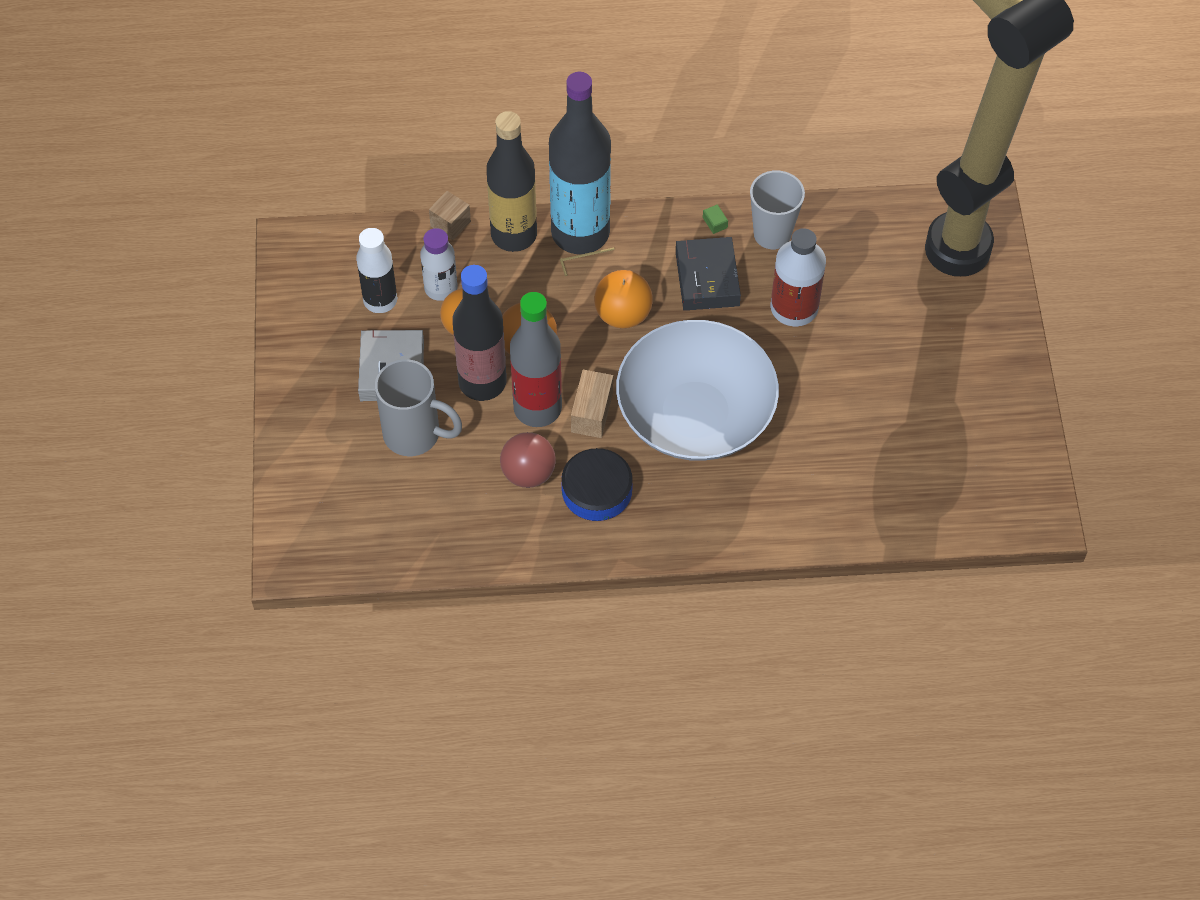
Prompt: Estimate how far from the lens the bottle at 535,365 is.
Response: approximately 2.64 metres

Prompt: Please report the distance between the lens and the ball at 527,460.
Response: approximately 2.66 metres

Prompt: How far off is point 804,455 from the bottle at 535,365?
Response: approximately 0.36 metres

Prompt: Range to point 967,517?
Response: approximately 2.70 metres

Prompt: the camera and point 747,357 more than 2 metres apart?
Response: yes

